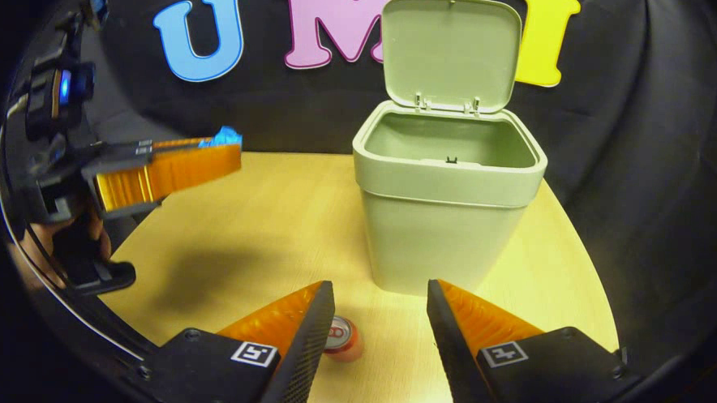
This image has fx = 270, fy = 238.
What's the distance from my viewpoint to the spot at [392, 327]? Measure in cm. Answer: approx. 34.0 cm
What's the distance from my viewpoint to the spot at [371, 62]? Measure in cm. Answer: approx. 48.9 cm
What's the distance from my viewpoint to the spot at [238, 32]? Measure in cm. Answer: approx. 44.2 cm
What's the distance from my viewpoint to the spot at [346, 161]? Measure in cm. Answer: approx. 74.6 cm
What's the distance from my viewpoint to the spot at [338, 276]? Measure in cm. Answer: approx. 42.9 cm
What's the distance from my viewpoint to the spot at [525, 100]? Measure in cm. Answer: approx. 48.7 cm
